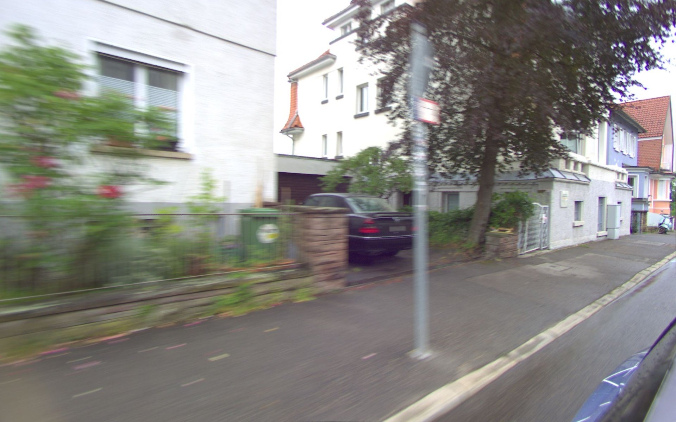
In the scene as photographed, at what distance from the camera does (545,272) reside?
23.5 ft

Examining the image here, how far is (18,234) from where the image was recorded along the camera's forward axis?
12.7ft

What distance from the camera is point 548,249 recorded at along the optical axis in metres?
10.3

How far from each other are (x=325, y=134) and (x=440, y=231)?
11346mm

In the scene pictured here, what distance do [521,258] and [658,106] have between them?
3875cm

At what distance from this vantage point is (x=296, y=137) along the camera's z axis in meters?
21.2

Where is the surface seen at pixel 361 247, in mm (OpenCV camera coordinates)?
(559, 767, 6871)

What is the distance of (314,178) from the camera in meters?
12.1

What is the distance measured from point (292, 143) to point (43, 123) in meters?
18.0

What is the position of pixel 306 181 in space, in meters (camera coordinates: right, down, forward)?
(-0.93, -0.85, 11.99)

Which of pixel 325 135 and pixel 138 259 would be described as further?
pixel 325 135

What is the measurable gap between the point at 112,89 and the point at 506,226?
853 centimetres

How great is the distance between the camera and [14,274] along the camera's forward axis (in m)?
3.58

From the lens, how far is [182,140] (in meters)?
6.70

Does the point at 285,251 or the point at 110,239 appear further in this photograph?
the point at 285,251

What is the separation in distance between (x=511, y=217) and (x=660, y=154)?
34.6 metres

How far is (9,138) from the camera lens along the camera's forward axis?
3.73 meters

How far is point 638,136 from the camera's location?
89.7 ft

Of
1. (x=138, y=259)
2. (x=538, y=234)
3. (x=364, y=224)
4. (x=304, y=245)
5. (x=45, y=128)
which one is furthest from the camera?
(x=538, y=234)

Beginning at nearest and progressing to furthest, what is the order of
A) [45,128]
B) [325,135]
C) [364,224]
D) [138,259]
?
[45,128] < [138,259] < [364,224] < [325,135]

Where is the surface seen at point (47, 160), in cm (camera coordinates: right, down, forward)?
(-307, -48, 375)

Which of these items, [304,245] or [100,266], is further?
[304,245]

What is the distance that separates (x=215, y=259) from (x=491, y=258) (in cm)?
632
